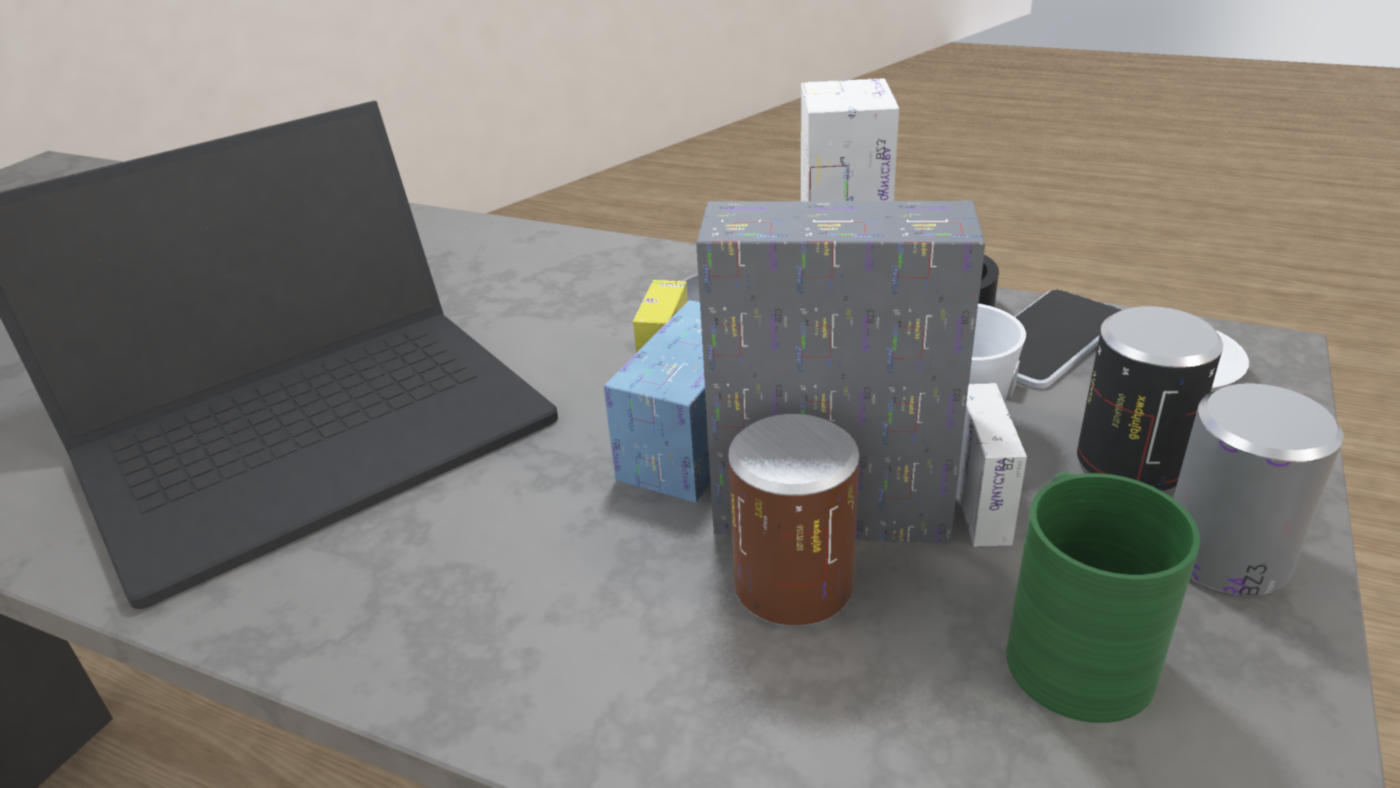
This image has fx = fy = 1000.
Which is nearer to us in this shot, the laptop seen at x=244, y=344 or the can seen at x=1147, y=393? can
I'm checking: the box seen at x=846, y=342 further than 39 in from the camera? no
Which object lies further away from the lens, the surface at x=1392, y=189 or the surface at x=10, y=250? surface at x=1392, y=189
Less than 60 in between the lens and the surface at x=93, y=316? yes
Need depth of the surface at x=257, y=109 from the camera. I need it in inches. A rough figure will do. 112
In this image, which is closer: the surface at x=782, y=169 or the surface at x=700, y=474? surface at x=700, y=474
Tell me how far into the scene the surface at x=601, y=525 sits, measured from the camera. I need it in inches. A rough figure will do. 27
